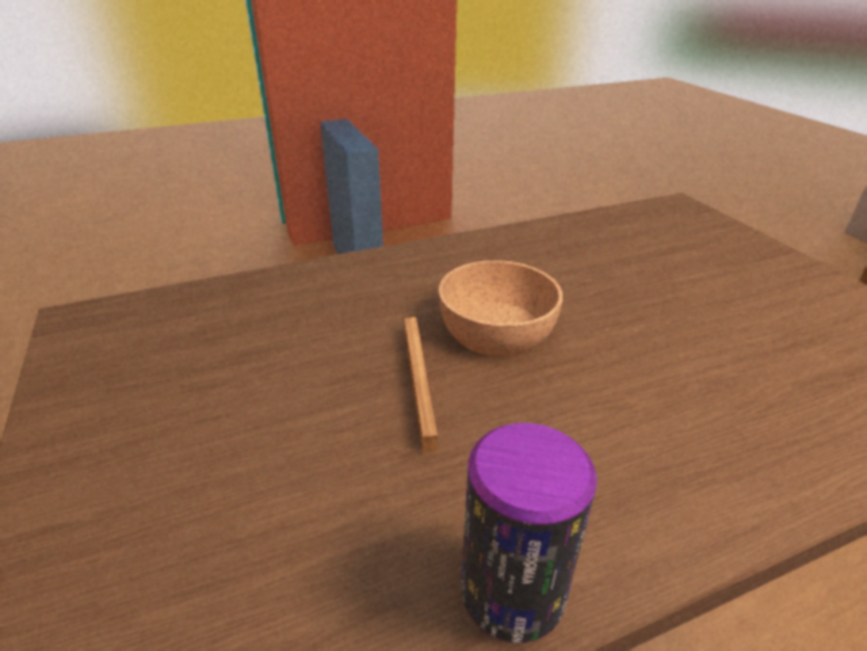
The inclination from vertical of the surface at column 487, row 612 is 0 deg.
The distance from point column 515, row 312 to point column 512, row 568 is 359 millimetres.
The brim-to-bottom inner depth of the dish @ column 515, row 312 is 45 millimetres.
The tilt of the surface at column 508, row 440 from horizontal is 0 deg.
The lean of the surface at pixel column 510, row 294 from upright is 27 deg.
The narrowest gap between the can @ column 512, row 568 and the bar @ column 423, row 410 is 95 millimetres.
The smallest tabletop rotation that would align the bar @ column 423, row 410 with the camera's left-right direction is 83 deg.
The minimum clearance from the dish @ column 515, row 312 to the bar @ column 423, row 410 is 26 millimetres.
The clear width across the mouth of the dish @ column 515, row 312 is 117 millimetres.
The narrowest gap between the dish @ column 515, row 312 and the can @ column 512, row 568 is 195 millimetres.
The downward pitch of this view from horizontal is 35 deg.
